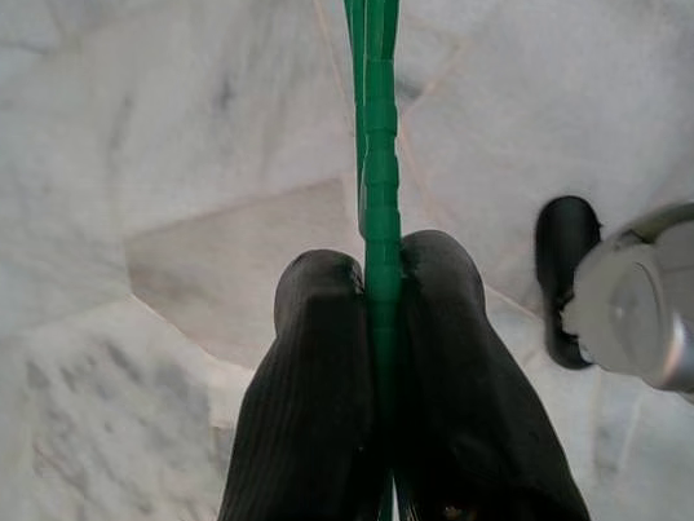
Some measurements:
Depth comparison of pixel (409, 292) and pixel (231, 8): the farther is pixel (231, 8).
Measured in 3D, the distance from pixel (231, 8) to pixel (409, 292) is 729 mm.
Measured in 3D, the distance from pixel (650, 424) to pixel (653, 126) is 336 mm.
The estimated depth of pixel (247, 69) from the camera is 698 mm.
